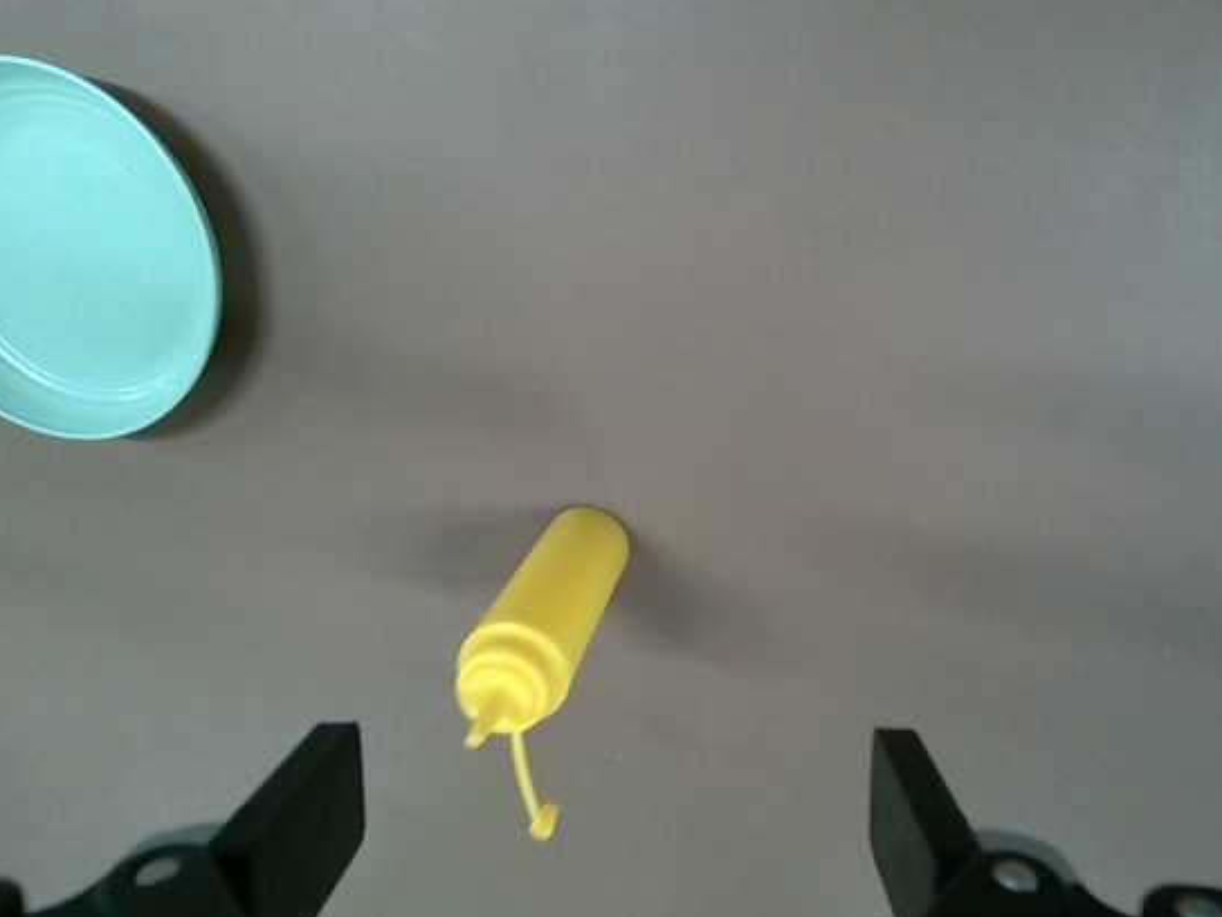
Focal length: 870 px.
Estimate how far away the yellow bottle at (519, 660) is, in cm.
36.3
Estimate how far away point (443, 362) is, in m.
0.469
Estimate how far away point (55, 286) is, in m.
0.480
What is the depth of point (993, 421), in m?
0.436
